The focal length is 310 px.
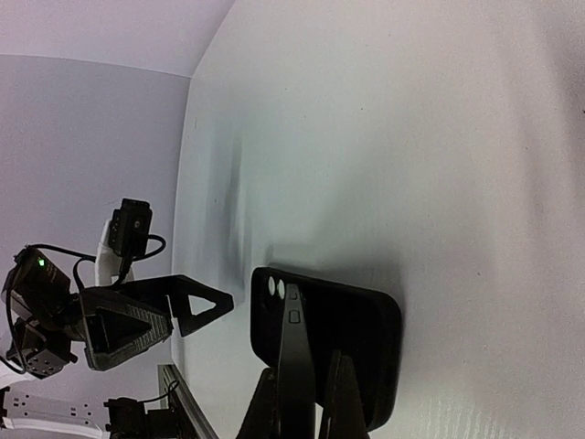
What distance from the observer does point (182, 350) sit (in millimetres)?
568

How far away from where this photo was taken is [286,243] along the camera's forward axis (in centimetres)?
23.8

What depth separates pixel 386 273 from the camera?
14.9 centimetres

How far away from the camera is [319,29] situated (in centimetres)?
21.9

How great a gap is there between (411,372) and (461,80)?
134 millimetres

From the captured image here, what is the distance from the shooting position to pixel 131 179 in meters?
0.691

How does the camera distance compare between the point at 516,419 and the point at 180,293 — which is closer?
the point at 516,419

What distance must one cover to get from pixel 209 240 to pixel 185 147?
0.340m

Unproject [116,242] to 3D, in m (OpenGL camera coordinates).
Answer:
(-0.157, -0.021, -0.263)

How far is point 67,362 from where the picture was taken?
274 millimetres

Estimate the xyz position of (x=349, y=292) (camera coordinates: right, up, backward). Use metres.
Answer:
(0.033, -0.037, -0.156)

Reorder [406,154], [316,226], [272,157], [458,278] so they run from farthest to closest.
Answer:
[272,157] → [316,226] → [406,154] → [458,278]

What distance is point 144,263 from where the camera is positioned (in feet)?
2.251

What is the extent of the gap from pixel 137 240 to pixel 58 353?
6.78 inches

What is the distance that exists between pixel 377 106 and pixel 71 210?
2.315ft

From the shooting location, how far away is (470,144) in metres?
0.112

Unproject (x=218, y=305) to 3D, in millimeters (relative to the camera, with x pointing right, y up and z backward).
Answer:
(-67, -85, -299)

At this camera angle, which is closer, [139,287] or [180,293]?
[139,287]

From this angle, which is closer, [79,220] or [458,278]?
[458,278]

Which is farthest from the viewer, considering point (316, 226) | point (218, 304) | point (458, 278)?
point (218, 304)

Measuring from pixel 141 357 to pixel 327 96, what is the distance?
2.383 feet

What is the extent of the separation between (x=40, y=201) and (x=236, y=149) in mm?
549

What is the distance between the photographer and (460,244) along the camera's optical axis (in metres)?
0.114
